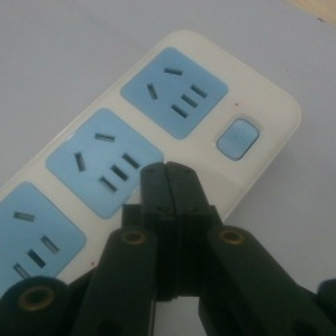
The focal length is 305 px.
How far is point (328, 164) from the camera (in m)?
0.15
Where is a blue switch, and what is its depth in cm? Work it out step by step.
Pixel: (237, 139)
Endpoints: (227, 129), (248, 148)
Size in the image = sqrt((248 - 227)**2 + (148 - 129)**2) = 28 px
Physical size ~ 1.2 cm
Depth = focal length * physical size / size in the image = 305 * 1.2 / 28 = 13.1 cm
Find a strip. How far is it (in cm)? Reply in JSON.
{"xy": [52, 210], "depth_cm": 11.0}
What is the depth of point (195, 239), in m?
0.08
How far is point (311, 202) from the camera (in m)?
0.14
